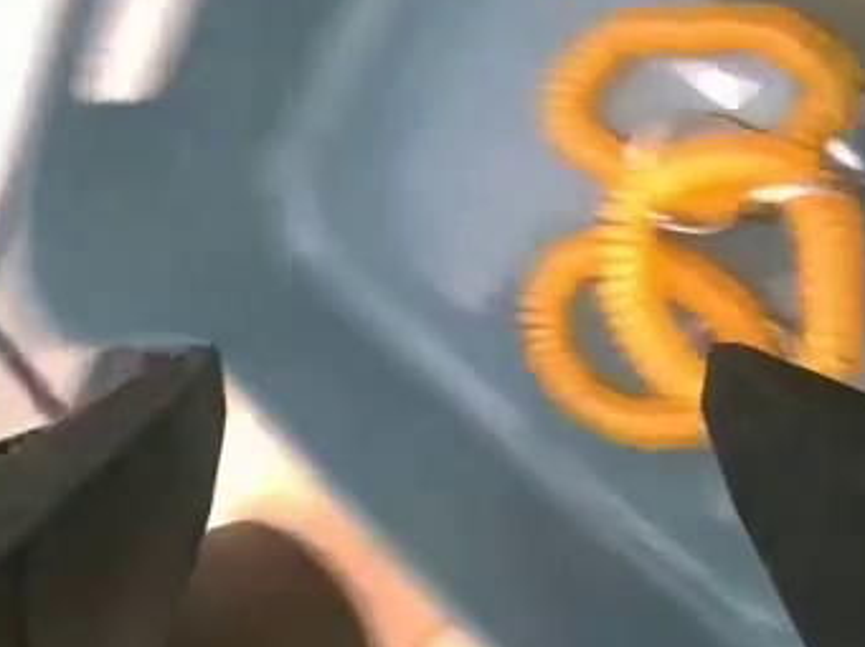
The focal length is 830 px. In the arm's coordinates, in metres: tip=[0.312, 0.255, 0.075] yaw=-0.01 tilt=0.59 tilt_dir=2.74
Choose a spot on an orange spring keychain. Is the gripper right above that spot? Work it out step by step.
Orange spring keychain: at (696, 181)
Where the gripper would land: (602, 287)
Gap right in the image ≈ 0.017 m
Gap up in the image ≈ 0.021 m
Image right, in the arm's axes = (cos(yaw), sin(yaw)) = (cos(-0.01), sin(-0.01)) = (1.000, -0.010)
Image up, in the arm's axes = (-sin(yaw), cos(yaw)) = (0.010, 1.000)
Move = gap right × image right + gap up × image up = 0.017 × (1.000, -0.010) + 0.021 × (0.010, 1.000) = (0.017, 0.021) m
Goal = tip + move = (0.312, 0.255) + (0.017, 0.021) = (0.329, 0.276) m
Length of the move = √(0.017² + 0.021²) = 0.027 m
Lined up (within 0.02 m)? 0.027 ≥ 0.02, so no
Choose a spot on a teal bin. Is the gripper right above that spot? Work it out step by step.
Teal bin: at (303, 211)
Where the gripper would land: (602, 287)
Gap right in the image ≈ -0.085 m
Gap up in the image ≈ 0.008 m
Image right, in the arm's axes = (cos(yaw), sin(yaw)) = (cos(-0.01), sin(-0.01)) = (1.000, -0.010)
Image up, in the arm's axes = (-sin(yaw), cos(yaw)) = (0.010, 1.000)
Move = gap right × image right + gap up × image up = -0.085 × (1.000, -0.010) + 0.008 × (0.010, 1.000) = (-0.085, 0.009) m
Goal = tip + move = (0.312, 0.255) + (-0.085, 0.009) = (0.227, 0.264) m
Length of the move = √((-0.085)² + 0.009²) = 0.085 m
Lined up (within 0.02 m)? 0.085 ≥ 0.02, so no
